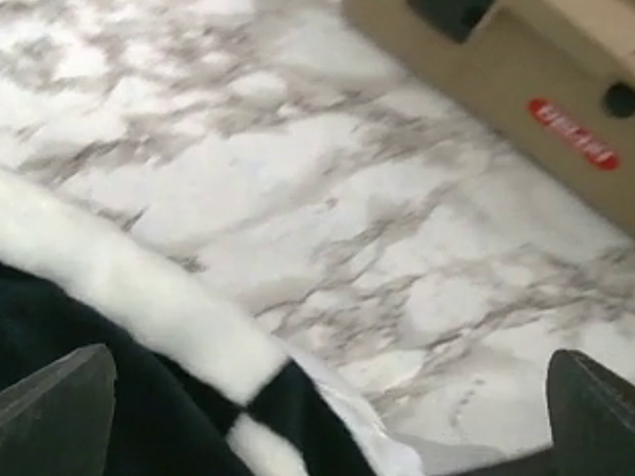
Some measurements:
[INFO] farther from camera (the spot at pixel (200, 68) vs the spot at pixel (585, 5)): spot at pixel (200, 68)
[INFO] depth of the spot at pixel (231, 279) (millimetres): 547
[INFO] the spot at pixel (98, 159) camera distance (millimetres): 556
[INFO] est. distance the spot at pixel (200, 68) to the spot at pixel (365, 29) (millimetres): 130
[INFO] the spot at pixel (253, 74) depth (from camera) (millimetres): 604
[INFO] lens-to-spot at pixel (448, 171) distance (millimetres): 612
[INFO] depth reading for the spot at pixel (365, 29) (millimetres): 621
